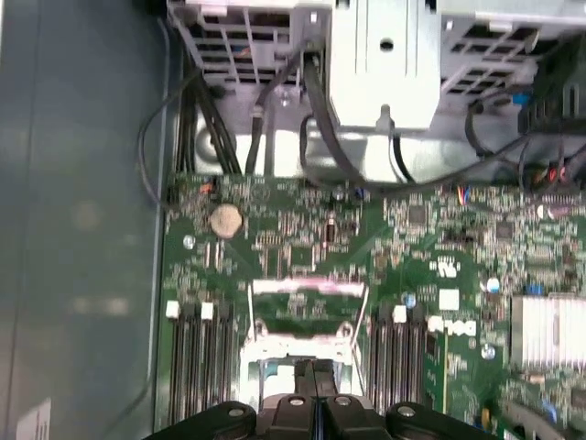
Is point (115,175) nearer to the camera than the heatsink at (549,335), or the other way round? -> Point (115,175)
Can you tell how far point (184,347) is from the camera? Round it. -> 23 cm
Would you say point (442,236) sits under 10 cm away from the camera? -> No
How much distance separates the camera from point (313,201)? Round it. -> 24 cm
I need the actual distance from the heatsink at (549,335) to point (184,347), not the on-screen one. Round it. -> 23 cm
